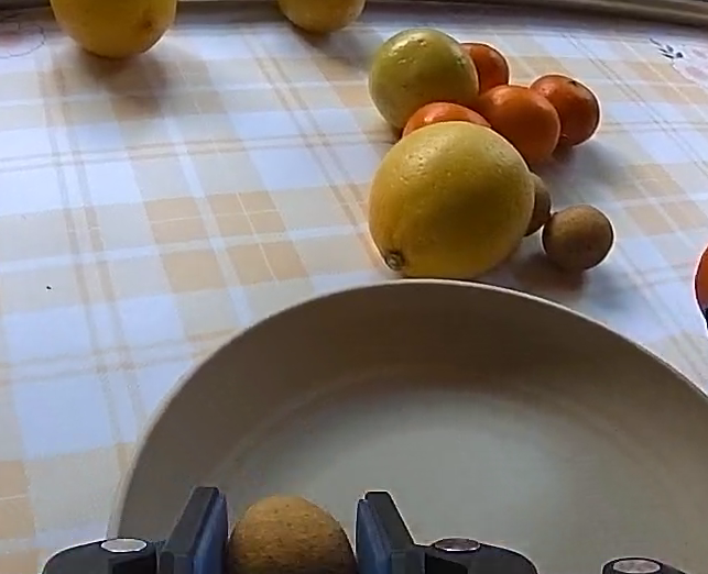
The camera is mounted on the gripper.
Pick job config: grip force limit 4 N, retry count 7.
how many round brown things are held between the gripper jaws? There is one between the jaws.
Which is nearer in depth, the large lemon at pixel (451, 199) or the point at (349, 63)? The large lemon at pixel (451, 199).
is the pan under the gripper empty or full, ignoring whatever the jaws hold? The visible part of the pan looks empty.
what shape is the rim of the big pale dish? round, a smooth curve
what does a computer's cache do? It keeps recently or often used data close by so it can be fetched faster.
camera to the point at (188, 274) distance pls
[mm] 277 mm.
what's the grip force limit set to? 4 N
